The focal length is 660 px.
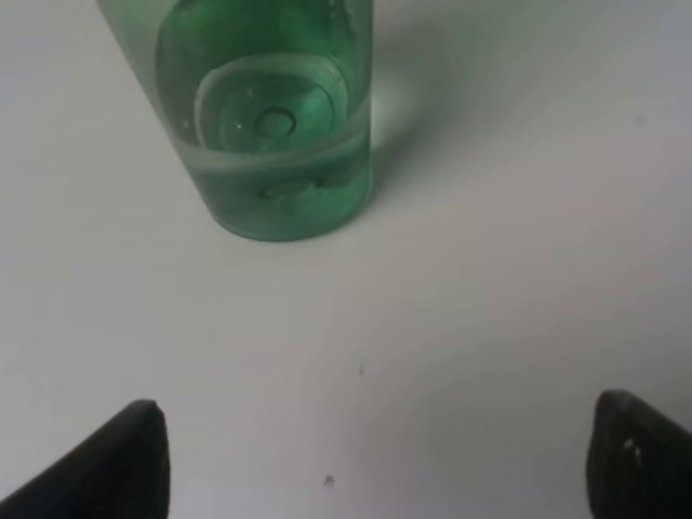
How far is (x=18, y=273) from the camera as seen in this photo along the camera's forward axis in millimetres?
200

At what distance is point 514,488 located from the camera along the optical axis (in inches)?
6.50

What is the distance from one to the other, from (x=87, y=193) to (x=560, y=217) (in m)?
0.149

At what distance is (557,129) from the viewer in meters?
0.216

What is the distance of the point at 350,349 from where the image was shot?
0.184m

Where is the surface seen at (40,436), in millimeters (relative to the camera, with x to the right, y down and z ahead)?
(-81, 48, 177)

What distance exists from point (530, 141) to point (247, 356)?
0.371ft

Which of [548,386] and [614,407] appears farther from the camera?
[548,386]

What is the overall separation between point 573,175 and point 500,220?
0.095 feet

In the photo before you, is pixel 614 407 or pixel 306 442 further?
pixel 306 442

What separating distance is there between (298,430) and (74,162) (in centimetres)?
11.8

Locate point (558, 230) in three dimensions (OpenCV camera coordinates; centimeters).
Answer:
(6.4, -0.8, 19.8)

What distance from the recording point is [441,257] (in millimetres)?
196

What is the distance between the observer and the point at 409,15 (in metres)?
0.241

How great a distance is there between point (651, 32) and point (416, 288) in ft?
0.426

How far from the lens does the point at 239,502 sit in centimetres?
16.6

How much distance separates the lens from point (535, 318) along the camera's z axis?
18.6cm

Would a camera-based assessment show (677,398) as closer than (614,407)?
No

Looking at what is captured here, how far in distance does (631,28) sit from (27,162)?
0.696ft

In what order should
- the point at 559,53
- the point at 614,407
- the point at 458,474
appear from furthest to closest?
the point at 559,53 > the point at 458,474 > the point at 614,407

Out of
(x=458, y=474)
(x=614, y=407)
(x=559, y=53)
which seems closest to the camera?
(x=614, y=407)

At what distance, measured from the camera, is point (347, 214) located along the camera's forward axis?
0.199m

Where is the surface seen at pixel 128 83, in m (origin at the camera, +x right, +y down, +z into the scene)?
(-0.076, -0.061, 0.233)
